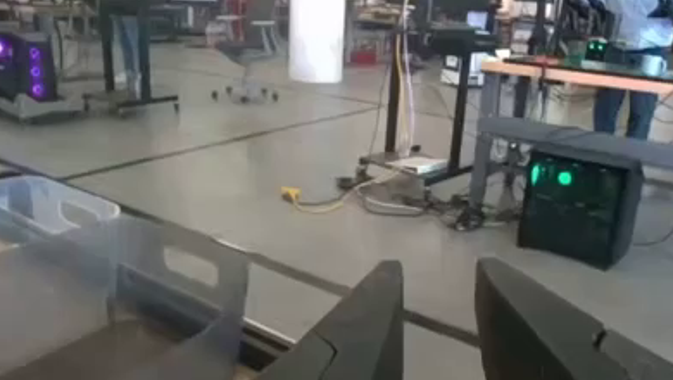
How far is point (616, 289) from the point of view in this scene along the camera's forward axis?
7.583 ft

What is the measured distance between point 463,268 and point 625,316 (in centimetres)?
68.0

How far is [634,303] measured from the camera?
7.225ft

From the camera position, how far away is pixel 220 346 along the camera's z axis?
1.126ft

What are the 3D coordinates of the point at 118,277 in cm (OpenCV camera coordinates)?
(-16.1, 6.5, 43.1)

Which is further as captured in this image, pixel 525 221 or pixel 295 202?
pixel 295 202

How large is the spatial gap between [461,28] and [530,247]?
3.844 feet

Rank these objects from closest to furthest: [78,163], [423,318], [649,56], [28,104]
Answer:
[423,318]
[649,56]
[78,163]
[28,104]

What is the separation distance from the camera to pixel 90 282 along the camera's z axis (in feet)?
1.371

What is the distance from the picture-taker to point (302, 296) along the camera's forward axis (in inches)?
84.81

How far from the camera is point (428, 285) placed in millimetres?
2283

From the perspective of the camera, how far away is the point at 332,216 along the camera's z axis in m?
2.946

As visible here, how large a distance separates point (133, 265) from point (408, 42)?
2.844 metres

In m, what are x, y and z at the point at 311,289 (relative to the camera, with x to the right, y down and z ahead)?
(-0.092, 0.386, 2.209)

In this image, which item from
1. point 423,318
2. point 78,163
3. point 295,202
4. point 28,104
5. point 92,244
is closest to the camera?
point 92,244

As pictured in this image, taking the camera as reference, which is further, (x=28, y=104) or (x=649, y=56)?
(x=28, y=104)

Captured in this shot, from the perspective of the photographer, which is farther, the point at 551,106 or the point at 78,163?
the point at 78,163

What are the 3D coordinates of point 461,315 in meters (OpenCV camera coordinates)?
(0.474, 0.471, 2.084)

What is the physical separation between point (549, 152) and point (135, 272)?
7.958ft

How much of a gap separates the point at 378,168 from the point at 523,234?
44.16 inches

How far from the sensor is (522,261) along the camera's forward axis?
254.3 cm

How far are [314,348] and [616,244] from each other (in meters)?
2.764

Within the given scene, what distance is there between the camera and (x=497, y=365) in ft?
0.302
